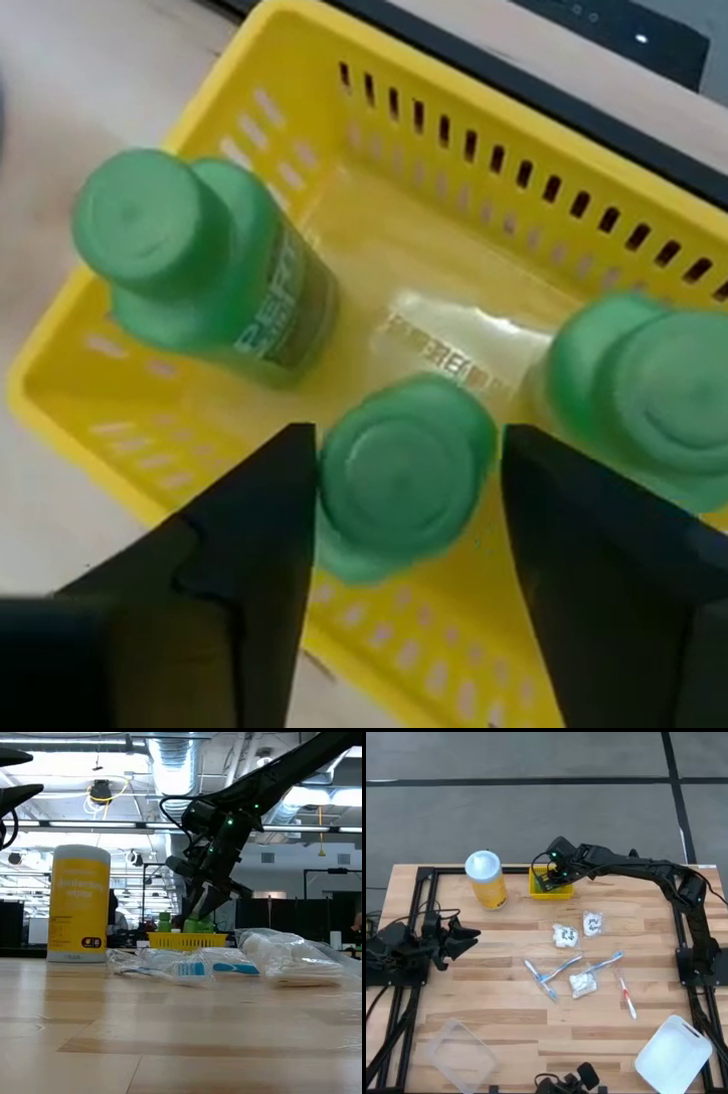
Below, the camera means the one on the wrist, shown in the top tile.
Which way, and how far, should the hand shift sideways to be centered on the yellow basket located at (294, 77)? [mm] Left: 22 mm.
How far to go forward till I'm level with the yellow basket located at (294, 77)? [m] 0.09 m.
